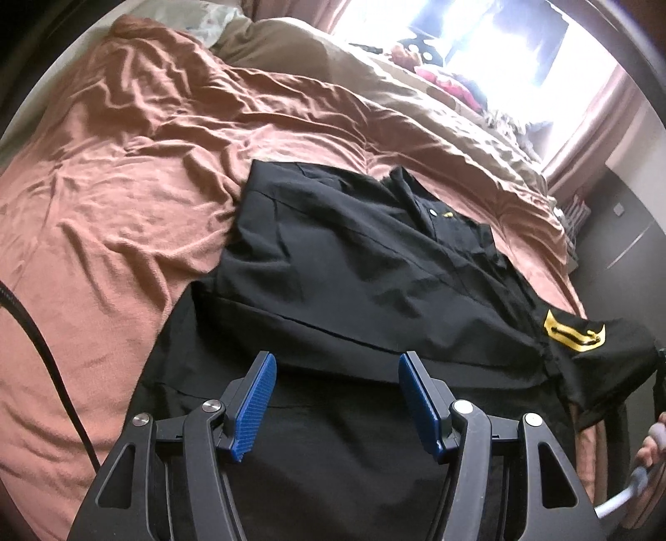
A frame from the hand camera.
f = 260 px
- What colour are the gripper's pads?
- The gripper's pads are blue.
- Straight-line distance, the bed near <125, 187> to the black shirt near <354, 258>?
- approx. 11.5 in
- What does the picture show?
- A gripper with two jaws is held over a dark garment spread out on a bed, with a bright window behind and part of a hand at the right edge.
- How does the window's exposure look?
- Very bright and overexposed.
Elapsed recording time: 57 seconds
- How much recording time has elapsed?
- 57 seconds
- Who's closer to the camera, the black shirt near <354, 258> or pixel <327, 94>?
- the black shirt near <354, 258>
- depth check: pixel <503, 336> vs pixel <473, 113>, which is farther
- pixel <473, 113>
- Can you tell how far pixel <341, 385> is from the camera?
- approx. 7.2 in
